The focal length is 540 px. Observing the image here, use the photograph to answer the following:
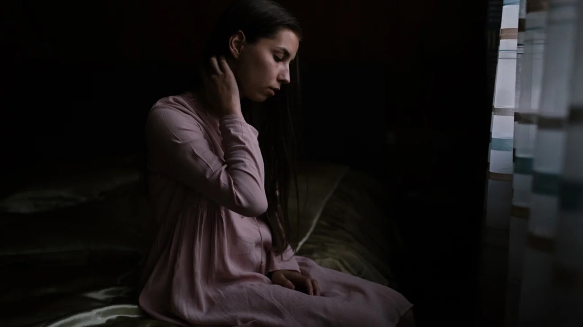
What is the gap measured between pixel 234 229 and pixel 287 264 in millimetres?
200

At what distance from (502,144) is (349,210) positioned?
2.52 feet

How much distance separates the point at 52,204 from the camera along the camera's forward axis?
1.88 metres

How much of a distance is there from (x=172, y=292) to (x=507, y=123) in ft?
2.98

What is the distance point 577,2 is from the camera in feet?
2.04

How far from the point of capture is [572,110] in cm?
61

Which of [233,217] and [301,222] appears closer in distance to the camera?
[233,217]

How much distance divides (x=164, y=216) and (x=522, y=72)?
708 mm

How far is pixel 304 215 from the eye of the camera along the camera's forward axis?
6.15ft

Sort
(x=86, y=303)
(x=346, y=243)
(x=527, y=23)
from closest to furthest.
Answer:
(x=527, y=23), (x=86, y=303), (x=346, y=243)

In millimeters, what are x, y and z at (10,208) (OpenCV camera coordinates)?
(-946, 152, 1832)

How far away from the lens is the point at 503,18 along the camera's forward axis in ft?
4.68

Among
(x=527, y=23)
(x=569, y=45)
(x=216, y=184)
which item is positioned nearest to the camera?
(x=569, y=45)

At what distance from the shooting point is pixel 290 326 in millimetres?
955

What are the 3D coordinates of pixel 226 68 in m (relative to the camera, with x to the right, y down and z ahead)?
(-0.13, -0.19, 1.08)

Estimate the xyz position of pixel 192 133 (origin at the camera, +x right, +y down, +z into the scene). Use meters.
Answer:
(-0.19, -0.06, 1.03)

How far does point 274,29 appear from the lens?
112 centimetres

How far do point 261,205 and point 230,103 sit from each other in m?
0.21

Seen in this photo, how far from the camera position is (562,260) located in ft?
2.10

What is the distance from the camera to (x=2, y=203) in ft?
6.03

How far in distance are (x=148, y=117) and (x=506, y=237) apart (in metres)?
0.92

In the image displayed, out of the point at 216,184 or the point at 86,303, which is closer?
the point at 216,184

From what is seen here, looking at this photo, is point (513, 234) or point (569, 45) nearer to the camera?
point (569, 45)
